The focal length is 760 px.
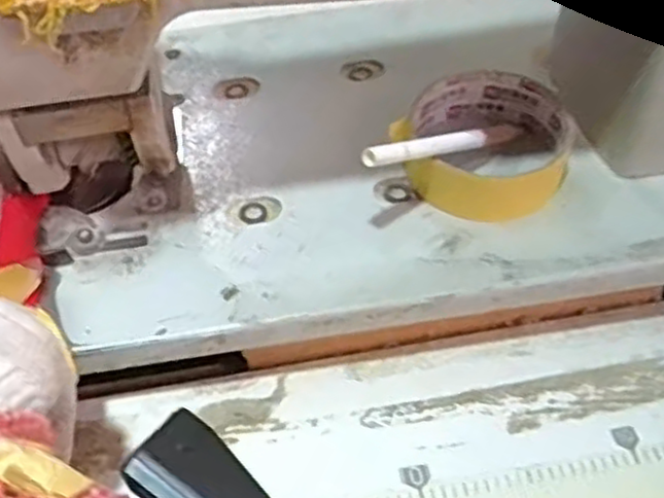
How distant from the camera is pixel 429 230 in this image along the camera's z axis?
14.87 inches

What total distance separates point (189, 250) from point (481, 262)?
14.1cm

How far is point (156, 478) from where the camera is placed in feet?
0.742

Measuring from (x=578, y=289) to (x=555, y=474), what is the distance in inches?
3.39

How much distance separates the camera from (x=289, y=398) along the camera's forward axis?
14.90 inches

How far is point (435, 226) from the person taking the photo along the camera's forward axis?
0.379m

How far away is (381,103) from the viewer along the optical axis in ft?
1.466

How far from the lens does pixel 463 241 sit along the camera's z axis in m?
0.373

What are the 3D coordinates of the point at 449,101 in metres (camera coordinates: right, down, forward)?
(0.064, -0.080, 0.418)

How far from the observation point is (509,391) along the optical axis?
1.251 ft

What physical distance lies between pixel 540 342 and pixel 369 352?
0.293 ft

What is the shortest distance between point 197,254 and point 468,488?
168 mm

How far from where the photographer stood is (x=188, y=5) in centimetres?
28.7

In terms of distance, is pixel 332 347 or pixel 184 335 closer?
pixel 184 335

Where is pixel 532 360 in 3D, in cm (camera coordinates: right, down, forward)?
(10.2, 5.7, 39.2)

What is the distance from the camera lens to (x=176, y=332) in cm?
34.2

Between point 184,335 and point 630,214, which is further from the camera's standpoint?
point 630,214

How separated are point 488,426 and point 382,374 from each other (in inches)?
2.24

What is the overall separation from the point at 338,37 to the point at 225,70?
3.28 inches

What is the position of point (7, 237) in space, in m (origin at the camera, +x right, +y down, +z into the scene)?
(-0.163, -0.006, 0.377)
